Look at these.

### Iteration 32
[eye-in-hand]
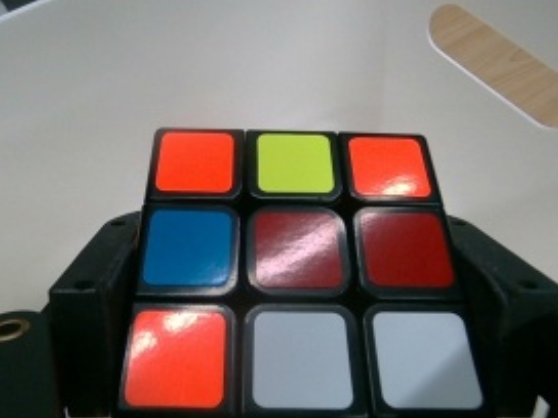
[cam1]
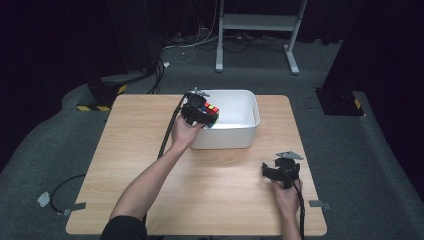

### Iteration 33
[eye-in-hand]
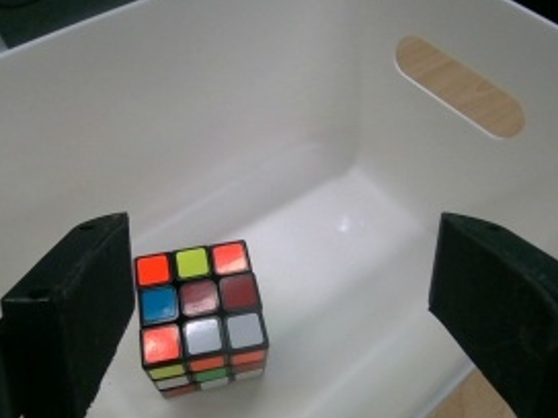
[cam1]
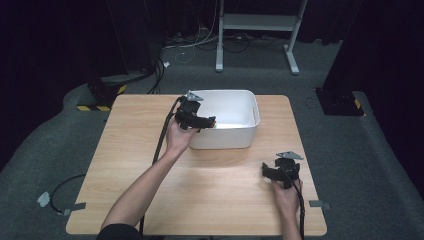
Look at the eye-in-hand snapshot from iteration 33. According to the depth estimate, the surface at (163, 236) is 28.5 centimetres from the camera.
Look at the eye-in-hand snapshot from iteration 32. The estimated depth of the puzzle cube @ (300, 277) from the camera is 8.0 centimetres.
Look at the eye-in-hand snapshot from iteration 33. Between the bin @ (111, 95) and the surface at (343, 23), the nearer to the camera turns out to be the bin @ (111, 95).
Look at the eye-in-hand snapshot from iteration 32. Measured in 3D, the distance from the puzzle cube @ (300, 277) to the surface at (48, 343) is 4.2 centimetres.
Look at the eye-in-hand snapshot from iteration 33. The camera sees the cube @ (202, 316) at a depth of 19.9 centimetres.
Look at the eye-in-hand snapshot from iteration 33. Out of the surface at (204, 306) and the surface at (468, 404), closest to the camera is the surface at (204, 306).
